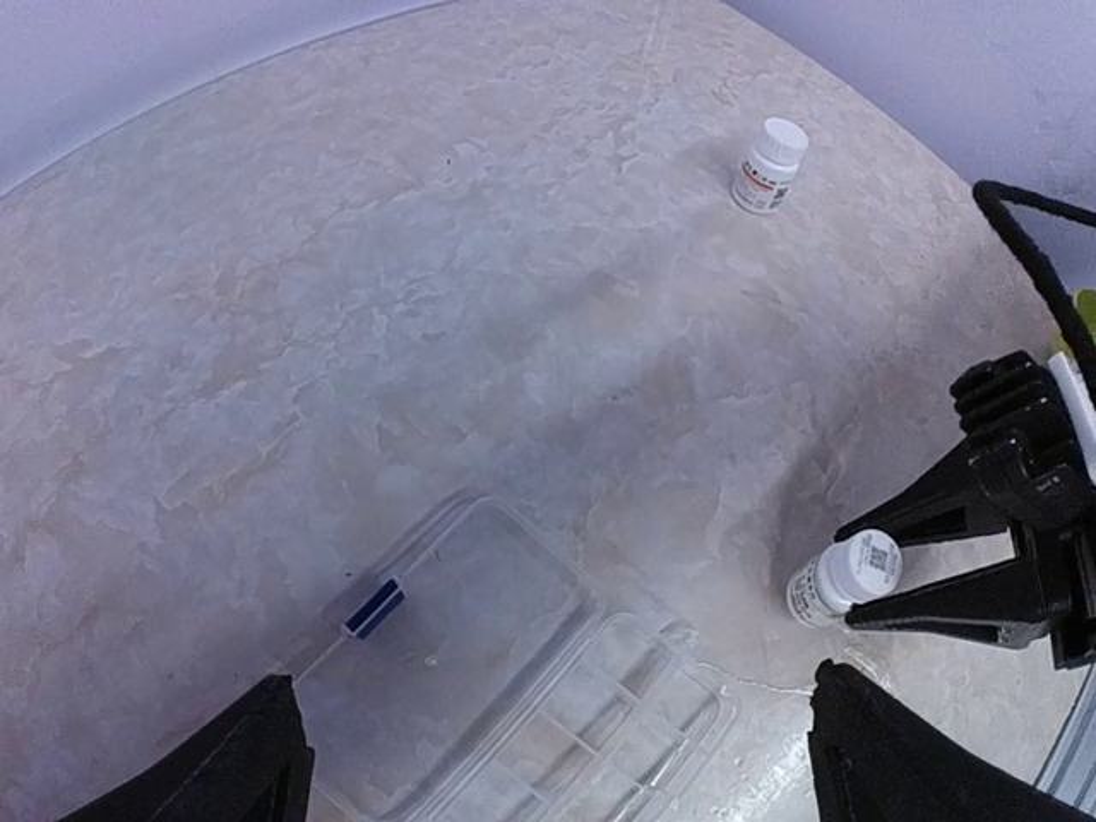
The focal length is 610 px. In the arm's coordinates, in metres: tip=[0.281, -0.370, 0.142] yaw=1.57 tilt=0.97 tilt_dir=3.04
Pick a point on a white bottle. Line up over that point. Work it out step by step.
White bottle: at (766, 172)
Going straight down, the gripper lands at: (507, 716)
Gap right in the image ≈ 0.146 m
Gap up in the image ≈ 0.284 m
Image right, in the arm's axes = (cos(yaw), sin(yaw)) = (cos(1.57), sin(1.57)) = (0.001, 1.000)
Image up, in the arm's axes = (-sin(yaw), cos(yaw)) = (-1.000, 0.001)
Move = gap right × image right + gap up × image up = 0.146 × (0.001, 1.000) + 0.284 × (-1.000, 0.001) = (-0.284, 0.146) m
Goal = tip + move = (0.281, -0.370) + (-0.284, 0.146) = (-0.003, -0.224) m
Length of the move = √((-0.284)² + 0.146²) = 0.319 m
Lined up to begin with (within 0.02 m)? 0.319 ≥ 0.02, so no
